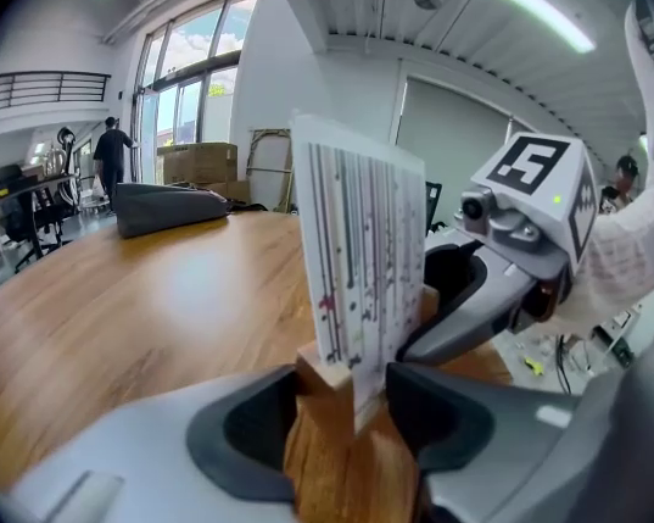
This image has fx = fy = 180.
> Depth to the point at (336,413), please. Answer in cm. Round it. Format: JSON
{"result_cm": 7}
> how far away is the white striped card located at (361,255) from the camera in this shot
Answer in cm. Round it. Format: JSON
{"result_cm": 9}
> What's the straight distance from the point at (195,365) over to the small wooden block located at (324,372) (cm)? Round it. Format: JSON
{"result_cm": 13}
